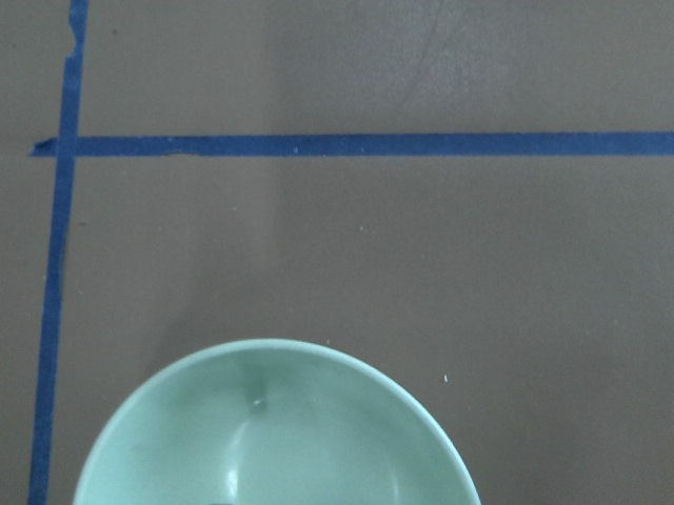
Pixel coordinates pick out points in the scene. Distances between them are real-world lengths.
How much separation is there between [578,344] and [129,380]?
19.6 cm

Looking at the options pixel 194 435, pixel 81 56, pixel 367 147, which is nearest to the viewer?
pixel 194 435

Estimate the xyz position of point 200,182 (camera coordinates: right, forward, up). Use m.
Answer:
(-0.063, 0.225, 0.032)

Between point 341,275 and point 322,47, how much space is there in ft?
0.34

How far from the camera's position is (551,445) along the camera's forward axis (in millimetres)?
197

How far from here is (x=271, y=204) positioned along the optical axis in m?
0.22

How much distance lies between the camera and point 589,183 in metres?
0.20

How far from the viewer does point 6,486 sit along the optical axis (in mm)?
226

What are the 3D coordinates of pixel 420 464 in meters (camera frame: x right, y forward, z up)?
(0.032, 0.188, -0.083)

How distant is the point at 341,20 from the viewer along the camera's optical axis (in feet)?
0.73

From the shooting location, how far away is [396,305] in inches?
8.24

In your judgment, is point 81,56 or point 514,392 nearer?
point 514,392

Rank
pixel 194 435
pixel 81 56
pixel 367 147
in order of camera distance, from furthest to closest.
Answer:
pixel 81 56 → pixel 367 147 → pixel 194 435

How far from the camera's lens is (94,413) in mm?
223

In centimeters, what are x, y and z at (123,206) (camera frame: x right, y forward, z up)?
(-10.1, 22.9, 2.1)

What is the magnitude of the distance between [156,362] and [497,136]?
0.18 metres

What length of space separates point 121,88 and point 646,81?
0.771 feet

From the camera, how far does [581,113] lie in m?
0.20

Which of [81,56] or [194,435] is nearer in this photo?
[194,435]

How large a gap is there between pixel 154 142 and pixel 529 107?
0.17m

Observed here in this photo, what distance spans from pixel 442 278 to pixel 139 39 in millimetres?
183

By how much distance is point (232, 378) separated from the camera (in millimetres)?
191
